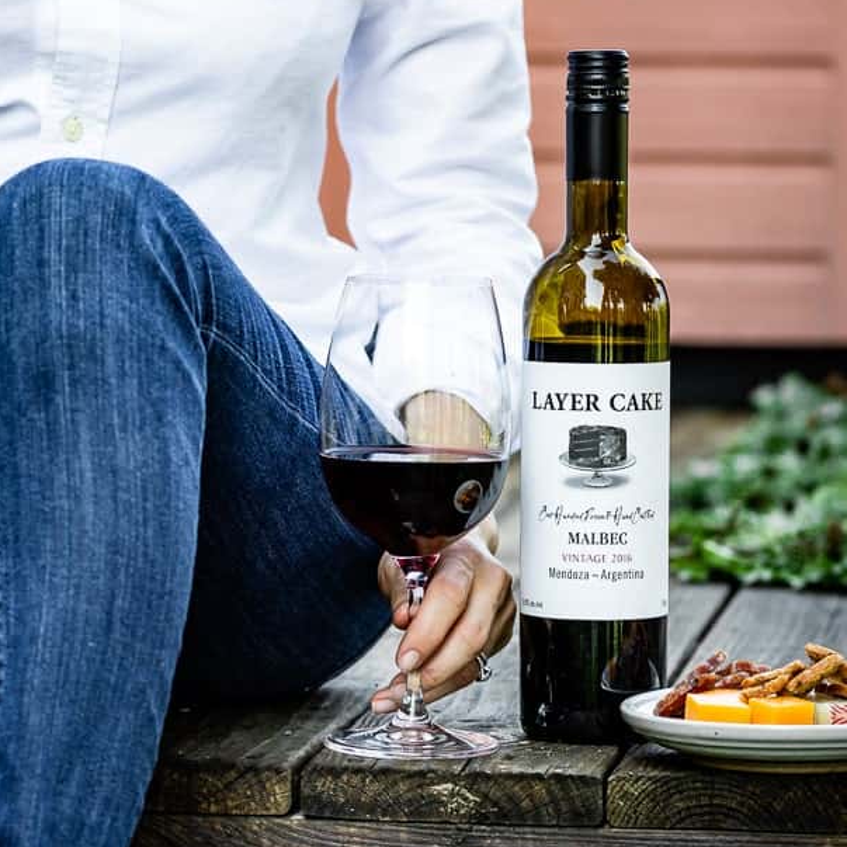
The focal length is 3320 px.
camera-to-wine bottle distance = 1.54 metres
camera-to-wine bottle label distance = 1.54 metres
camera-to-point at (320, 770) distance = 1.58 metres
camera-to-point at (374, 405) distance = 1.54 metres
